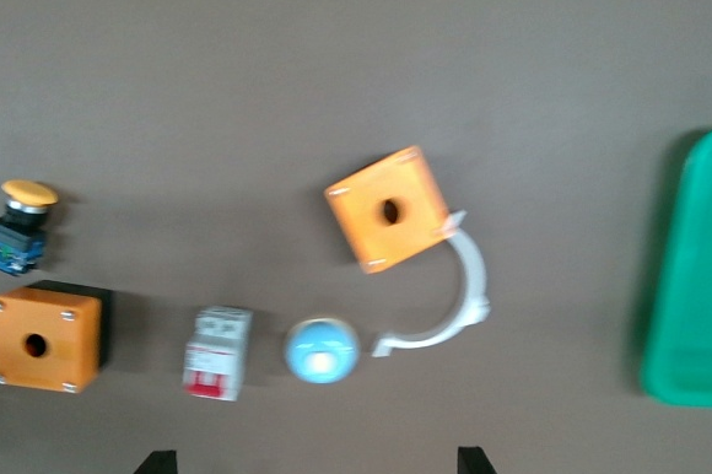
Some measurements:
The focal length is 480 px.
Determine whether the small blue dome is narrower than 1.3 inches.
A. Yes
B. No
B.
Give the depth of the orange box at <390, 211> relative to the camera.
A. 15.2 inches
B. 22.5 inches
A.
